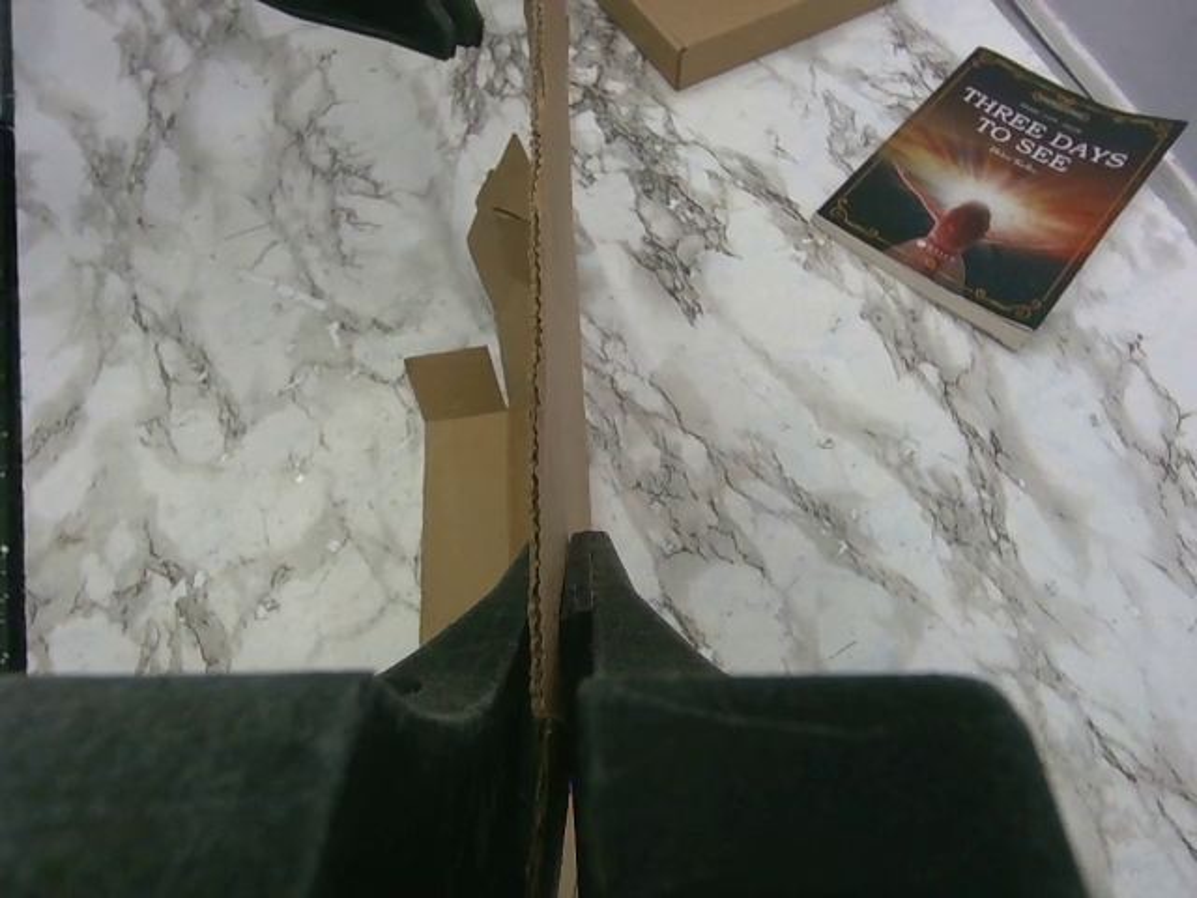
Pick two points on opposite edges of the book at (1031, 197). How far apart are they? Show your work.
Physical size ≈ 14.5 cm
Opposite edges: (915, 113), (1095, 244)
Size in pixels = √((1095 − 915)² + (244 − 113)²) = 223 px
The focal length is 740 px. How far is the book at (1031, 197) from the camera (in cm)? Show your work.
Distance = focal length × physical size ÷ size in pixels = 740 × 14.5 ÷ 223 = 48.1 cm
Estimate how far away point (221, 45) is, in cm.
52.9
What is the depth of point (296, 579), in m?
0.368
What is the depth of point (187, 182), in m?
0.475
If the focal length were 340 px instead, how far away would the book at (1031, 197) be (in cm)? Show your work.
Distance = focal length × physical size ÷ size in pixels = 340 × 14.5 ÷ 223 = 22.1 cm
